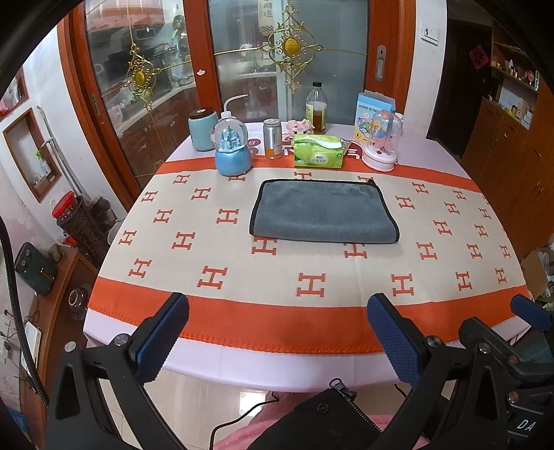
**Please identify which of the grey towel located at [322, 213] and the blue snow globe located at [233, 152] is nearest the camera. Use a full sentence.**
Of the grey towel located at [322, 213] and the blue snow globe located at [233, 152], the lower depth value goes to the grey towel.

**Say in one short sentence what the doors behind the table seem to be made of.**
They seem to be made of glass panels in brown wooden frames.

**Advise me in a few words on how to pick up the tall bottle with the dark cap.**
Grip its body firmly, keep it upright

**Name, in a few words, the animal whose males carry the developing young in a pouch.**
The seahorse

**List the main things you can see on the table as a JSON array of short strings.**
["grey cloth", "green tissue pack", "silver can", "bottle with dark cap", "blue container with clear dome", "teal canister", "blue patterned box", "clear pitcher", "patterned tablecloth"]

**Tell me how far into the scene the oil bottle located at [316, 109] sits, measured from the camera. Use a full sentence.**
The camera's distance to the oil bottle located at [316, 109] comes out to 63.2 cm.

